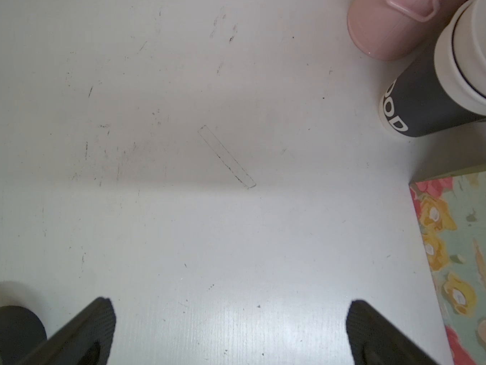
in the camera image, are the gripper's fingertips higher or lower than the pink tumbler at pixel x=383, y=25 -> lower
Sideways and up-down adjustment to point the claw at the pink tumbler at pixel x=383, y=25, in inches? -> right 6.4 inches, up 4.2 inches
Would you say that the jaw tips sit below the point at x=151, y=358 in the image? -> no
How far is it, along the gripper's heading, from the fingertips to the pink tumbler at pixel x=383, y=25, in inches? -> around 9.1 inches
